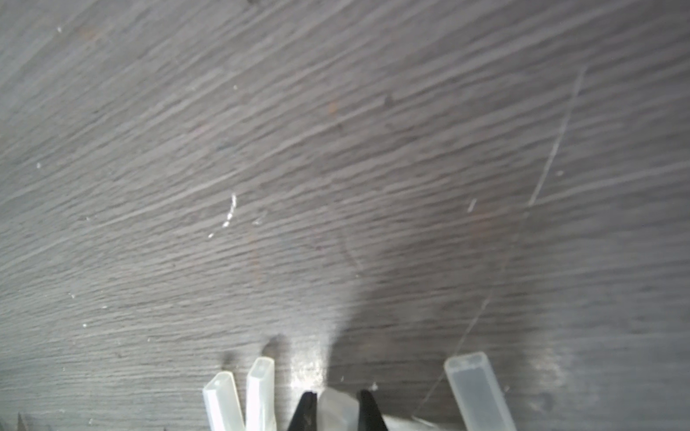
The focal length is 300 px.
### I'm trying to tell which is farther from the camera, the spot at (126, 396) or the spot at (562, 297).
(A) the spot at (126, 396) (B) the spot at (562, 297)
(A) the spot at (126, 396)

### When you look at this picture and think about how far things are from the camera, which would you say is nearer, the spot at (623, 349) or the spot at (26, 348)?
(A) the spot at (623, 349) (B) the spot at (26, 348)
(A) the spot at (623, 349)

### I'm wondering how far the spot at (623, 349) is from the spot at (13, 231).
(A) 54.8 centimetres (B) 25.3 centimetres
(B) 25.3 centimetres

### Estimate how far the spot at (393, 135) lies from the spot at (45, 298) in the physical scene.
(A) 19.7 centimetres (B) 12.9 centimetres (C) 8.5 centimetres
(A) 19.7 centimetres

